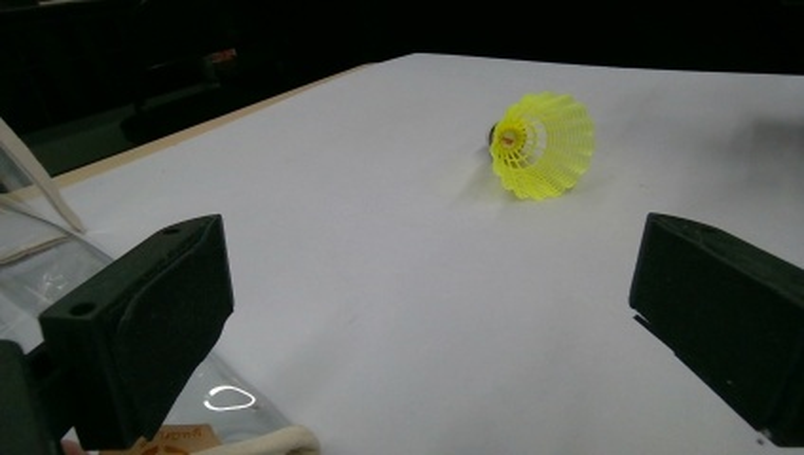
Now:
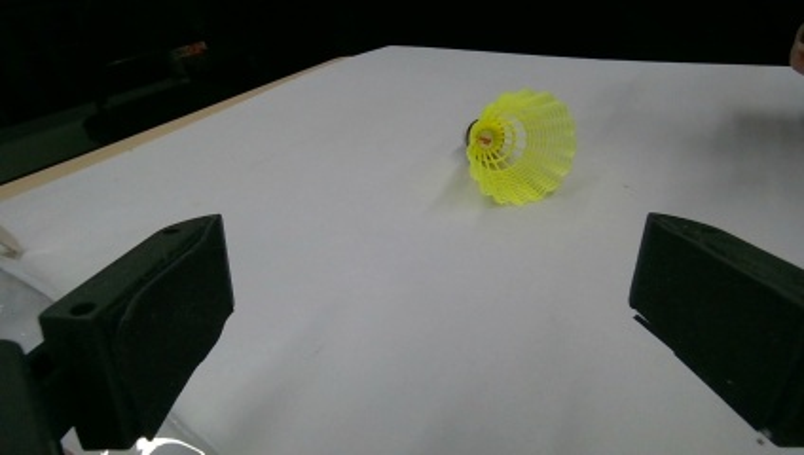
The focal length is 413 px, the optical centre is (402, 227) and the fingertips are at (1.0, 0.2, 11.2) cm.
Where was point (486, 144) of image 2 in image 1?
[508, 144]
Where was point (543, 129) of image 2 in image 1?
[563, 130]
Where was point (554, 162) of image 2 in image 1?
[573, 161]
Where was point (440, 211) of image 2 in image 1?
[463, 205]
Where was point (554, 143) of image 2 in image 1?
[573, 143]
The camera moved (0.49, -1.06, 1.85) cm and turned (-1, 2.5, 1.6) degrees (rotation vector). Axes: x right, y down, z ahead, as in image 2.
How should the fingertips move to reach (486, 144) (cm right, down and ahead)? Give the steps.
Match in image 1: (508, 144)
Lens distortion: small
Corrected for the turn = (508, 144) rotated by (1, -2.5, -1.6) degrees = (487, 135)
Shift in y = 135 − 144 = -9 px, too small to triangulate
Depth by eye ≈ 25.3 cm
Right of the camera = (x − centre x) × depth ÷ focal length = (486 − 402) × 25.3 ÷ 413 = 5.1 cm
Down from the camera = (y − centre y) × depth ÷ focal length = (144 − 227) × 25.3 ÷ 413 = -5.1 cm
Offset = (right, down, depth) − fingertips = (5.1, -5.1, 25.3) − (1.0, 0.2, 11.2) = (4.1, -5.3, 14.1) cm
Between the fingers? no
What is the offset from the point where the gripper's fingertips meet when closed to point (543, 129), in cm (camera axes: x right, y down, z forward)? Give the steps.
Match in image 1: (563, 130)
Lens distortion: small
Corrected for the turn = (563, 130) rotated by (1, -2.5, -1.6) degrees = (540, 120)
Shift in y = 120 − 129 = -9 px, too small to triangulate
Depth by eye ≈ 24.0 cm
Right of the camera = (x − centre x) × depth ÷ focal length = (543 − 402) × 24.0 ÷ 413 = 8.2 cm
Down from the camera = (y − centre y) × depth ÷ focal length = (129 − 227) × 24.0 ÷ 413 = -5.7 cm
Offset = (right, down, depth) − fingertips = (8.2, -5.7, 24.0) − (1.0, 0.2, 11.2) = (7.2, -5.9, 12.8) cm
Between the fingers? no
